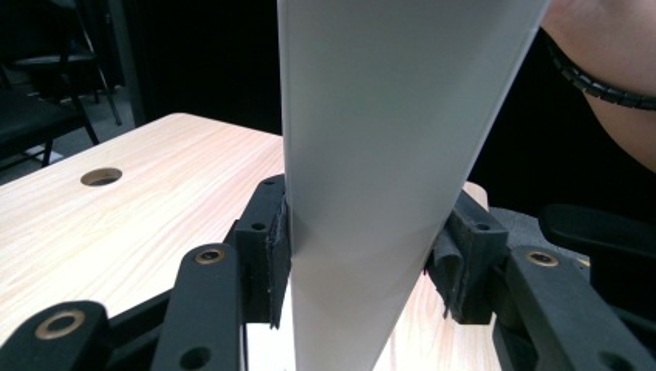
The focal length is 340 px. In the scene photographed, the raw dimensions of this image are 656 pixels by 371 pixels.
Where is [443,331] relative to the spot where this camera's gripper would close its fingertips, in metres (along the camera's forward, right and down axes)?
(0.189, 0.095, 0.125)

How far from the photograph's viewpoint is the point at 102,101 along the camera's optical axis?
82.52 inches

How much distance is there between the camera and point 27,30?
99.7cm

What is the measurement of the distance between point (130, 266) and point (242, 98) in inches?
45.77

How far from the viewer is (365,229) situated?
8.3 cm

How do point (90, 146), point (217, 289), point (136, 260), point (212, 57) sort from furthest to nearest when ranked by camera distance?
point (90, 146) > point (212, 57) > point (136, 260) > point (217, 289)

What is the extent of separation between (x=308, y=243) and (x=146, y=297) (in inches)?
11.01

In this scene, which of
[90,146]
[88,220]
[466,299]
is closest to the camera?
[466,299]

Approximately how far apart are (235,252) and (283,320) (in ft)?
0.791

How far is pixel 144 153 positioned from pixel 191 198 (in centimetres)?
15.2

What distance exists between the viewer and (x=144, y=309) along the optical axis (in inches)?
2.57

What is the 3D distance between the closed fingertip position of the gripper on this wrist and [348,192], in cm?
3.7

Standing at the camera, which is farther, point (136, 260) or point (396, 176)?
point (136, 260)

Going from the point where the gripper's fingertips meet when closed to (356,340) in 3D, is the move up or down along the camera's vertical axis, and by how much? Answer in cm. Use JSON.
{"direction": "down", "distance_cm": 5.1}

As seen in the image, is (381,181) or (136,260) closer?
(381,181)

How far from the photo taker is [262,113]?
1.390 metres

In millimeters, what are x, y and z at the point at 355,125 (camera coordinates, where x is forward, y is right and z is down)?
(67, 5, -12)

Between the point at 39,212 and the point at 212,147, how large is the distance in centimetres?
24.3

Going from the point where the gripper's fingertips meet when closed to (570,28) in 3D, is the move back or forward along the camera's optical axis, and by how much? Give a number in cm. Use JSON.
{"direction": "forward", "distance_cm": 14.9}

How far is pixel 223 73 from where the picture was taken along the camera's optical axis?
53.87 inches

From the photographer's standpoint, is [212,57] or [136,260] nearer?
[136,260]

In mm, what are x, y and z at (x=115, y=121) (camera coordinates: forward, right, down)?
(1880, -1198, -365)

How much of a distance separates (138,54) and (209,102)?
0.344 m

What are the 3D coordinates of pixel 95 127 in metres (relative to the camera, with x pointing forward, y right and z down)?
(1.798, -1.256, -0.316)

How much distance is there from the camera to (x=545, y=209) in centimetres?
46.1

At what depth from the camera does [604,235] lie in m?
0.410

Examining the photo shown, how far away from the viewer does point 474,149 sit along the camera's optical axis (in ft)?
0.230
